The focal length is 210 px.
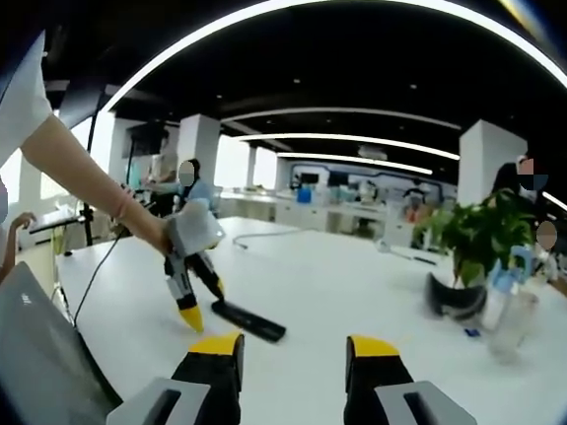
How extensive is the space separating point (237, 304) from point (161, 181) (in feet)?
7.497

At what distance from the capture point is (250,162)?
4.582m

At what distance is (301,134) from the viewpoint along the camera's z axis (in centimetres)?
432.4

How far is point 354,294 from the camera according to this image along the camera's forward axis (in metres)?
0.463

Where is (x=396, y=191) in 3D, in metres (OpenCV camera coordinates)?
(2.369, -0.489, 3.921)

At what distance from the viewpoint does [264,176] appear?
14.673ft

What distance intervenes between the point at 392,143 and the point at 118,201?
4530 mm

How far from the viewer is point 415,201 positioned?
2.762 m

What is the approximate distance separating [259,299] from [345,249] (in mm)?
547

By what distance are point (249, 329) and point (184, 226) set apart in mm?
197

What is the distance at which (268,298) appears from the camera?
0.423 meters

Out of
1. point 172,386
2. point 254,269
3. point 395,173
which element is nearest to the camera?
point 172,386

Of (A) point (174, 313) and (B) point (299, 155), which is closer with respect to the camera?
(A) point (174, 313)

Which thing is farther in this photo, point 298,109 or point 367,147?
point 367,147

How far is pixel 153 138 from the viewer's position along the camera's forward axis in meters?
1.519

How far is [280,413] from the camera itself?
150 millimetres

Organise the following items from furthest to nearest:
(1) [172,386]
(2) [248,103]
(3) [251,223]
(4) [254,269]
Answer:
(2) [248,103] → (3) [251,223] → (4) [254,269] → (1) [172,386]

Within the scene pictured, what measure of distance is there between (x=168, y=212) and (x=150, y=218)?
2.356m

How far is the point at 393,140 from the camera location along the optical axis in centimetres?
368.8

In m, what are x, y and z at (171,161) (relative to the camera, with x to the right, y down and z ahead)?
(-1.367, -0.656, 2.235)

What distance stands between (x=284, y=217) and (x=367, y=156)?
8.373ft

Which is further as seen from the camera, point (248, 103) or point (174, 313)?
point (248, 103)

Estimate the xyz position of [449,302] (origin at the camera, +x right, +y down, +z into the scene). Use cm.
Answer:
(38.8, 19.8, 33.8)
